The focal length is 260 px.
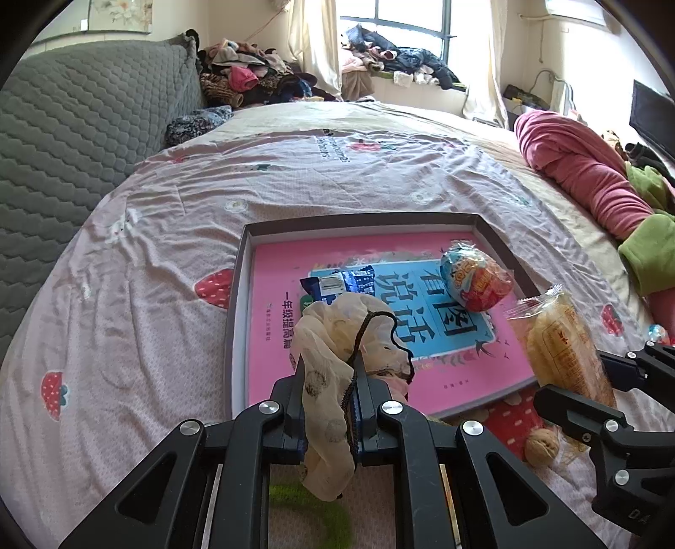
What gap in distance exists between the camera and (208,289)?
25.0 cm

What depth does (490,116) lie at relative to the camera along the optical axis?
1797mm

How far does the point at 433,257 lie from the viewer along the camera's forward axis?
0.285 metres

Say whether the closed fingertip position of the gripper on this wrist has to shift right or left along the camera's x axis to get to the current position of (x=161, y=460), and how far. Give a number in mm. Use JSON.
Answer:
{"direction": "left", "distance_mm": 49}

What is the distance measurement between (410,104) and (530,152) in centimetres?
203.3

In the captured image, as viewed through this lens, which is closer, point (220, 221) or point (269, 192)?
point (220, 221)

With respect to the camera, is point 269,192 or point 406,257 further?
point 269,192

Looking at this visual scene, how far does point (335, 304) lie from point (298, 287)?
134 mm

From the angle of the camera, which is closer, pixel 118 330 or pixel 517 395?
pixel 517 395

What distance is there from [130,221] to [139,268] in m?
0.149

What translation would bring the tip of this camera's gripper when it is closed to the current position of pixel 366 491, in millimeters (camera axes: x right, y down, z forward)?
(23, 103, 8)

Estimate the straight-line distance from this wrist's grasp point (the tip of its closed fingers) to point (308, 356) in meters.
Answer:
0.036

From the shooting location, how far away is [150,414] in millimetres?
158

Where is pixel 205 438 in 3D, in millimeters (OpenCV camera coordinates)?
(-40, 47, 65)

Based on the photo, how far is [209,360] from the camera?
202 mm

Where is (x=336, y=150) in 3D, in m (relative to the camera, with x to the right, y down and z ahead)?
(0.007, -0.298, 0.503)

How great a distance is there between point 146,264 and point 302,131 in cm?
52.3

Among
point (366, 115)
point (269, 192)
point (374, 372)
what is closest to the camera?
point (374, 372)

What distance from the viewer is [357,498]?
0.442ft

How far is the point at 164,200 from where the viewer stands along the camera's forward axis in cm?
37.0

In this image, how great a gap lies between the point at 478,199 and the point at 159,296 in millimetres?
479

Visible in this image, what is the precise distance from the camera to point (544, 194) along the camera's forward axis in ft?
1.554

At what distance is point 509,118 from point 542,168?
2.056m

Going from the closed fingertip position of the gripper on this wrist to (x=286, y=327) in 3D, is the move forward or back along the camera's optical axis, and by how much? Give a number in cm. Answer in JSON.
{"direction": "forward", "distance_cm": 9.3}

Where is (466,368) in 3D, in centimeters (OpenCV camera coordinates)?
(11.5, 6.7, 19.7)

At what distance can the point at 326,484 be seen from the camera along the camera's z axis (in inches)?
3.00

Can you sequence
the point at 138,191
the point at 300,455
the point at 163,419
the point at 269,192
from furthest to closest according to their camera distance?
the point at 138,191 > the point at 269,192 > the point at 163,419 > the point at 300,455
